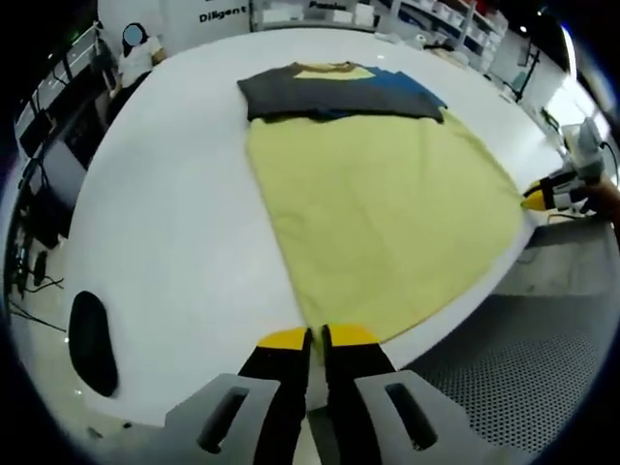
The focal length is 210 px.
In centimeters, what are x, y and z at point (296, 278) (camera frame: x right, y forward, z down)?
(-1.2, 13.7, 3.1)

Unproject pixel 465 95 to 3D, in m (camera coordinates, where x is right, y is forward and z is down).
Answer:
(0.440, 0.375, -0.398)

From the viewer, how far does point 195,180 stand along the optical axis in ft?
0.556

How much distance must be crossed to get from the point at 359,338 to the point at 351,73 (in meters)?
0.404

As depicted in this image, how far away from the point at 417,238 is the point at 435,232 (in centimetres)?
2.2

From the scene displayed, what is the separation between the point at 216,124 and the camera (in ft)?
0.687

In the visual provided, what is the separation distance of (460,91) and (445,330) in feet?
2.131

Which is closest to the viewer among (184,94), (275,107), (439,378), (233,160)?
(439,378)

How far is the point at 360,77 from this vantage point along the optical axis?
0.287 meters

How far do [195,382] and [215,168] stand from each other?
0.186 metres

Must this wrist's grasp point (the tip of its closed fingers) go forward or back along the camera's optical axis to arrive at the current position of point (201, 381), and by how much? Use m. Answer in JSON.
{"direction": "back", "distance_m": 0.026}

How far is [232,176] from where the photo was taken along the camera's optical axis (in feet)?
0.566

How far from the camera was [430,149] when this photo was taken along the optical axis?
0.210 m

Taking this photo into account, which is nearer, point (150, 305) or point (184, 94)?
point (150, 305)

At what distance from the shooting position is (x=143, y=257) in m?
0.133

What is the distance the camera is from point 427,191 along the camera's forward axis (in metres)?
0.178

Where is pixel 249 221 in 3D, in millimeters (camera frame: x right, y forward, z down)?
(-50, 154, -8)

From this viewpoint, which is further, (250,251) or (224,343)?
(250,251)

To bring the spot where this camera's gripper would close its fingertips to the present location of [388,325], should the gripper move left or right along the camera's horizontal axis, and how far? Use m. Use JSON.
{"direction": "right", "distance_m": 0.054}

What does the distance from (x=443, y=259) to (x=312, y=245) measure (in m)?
0.111

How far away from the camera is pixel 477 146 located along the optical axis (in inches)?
9.19

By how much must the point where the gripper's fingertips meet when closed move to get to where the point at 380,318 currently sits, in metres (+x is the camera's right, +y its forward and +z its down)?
(0.047, 0.003, 0.008)

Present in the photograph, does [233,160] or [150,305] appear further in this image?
[233,160]

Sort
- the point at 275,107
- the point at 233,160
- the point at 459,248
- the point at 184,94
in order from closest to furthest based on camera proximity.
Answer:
the point at 459,248, the point at 233,160, the point at 275,107, the point at 184,94

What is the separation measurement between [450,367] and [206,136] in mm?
332

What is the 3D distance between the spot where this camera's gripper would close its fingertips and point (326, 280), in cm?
2.5

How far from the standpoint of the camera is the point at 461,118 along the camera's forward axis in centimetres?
27.9
